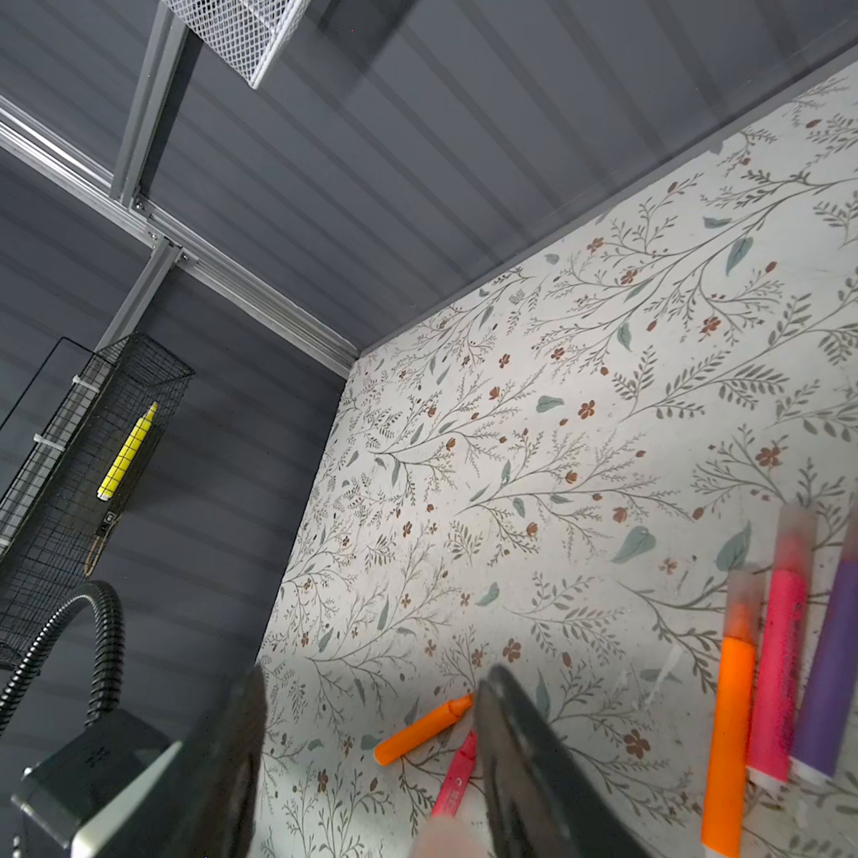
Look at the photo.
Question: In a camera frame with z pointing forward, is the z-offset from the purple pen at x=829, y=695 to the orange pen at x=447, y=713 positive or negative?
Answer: Positive

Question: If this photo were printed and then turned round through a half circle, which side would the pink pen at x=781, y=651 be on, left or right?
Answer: Left

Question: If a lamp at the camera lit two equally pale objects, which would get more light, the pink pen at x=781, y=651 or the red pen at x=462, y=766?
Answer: The pink pen

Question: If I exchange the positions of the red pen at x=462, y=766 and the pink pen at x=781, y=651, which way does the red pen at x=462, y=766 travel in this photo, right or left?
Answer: Right

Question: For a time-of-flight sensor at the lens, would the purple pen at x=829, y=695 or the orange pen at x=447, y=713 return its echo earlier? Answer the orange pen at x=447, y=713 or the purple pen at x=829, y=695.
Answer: The purple pen

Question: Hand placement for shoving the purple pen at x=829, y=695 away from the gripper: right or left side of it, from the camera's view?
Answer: Left

